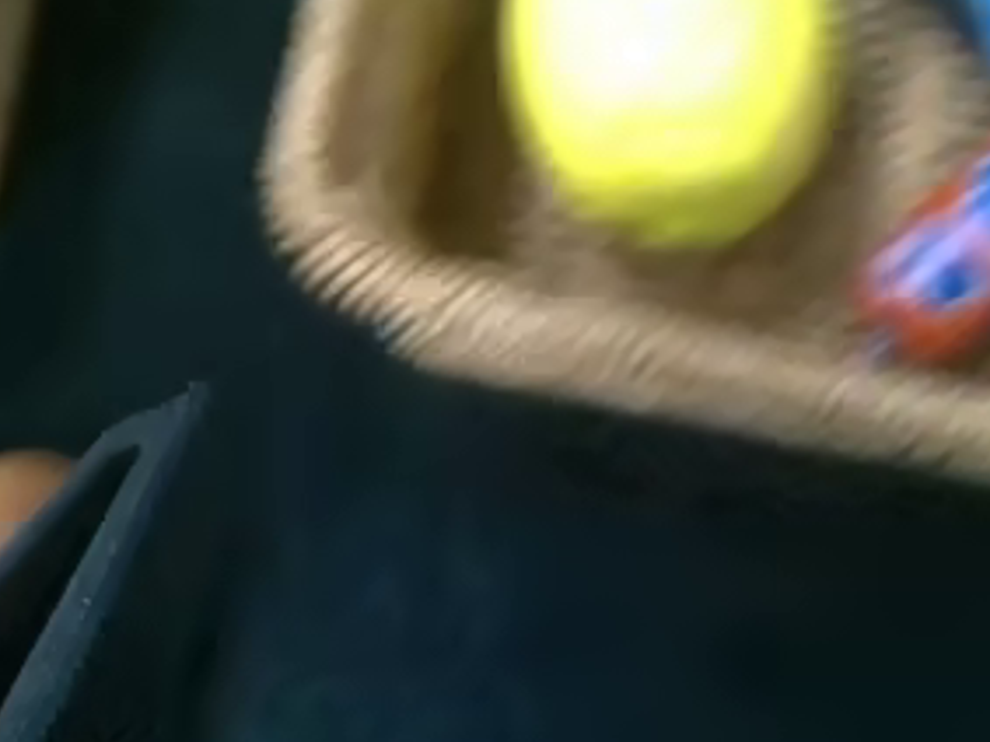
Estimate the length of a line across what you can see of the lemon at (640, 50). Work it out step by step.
Actual size ≈ 6.2 cm
Endpoints: (498, 50), (844, 50)
Size in the image = 844 - 498 = 346 px
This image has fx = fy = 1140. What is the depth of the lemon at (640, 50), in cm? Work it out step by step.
Depth = focal length · actual size / size in the image = 1140 · 6.2 / 346 = 20.4 cm
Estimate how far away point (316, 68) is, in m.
0.190
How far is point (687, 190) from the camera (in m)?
0.200
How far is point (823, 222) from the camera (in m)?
0.247
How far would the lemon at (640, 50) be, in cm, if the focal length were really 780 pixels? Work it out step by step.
Depth = focal length · actual size / size in the image = 780 · 6.2 / 346 = 14.0 cm
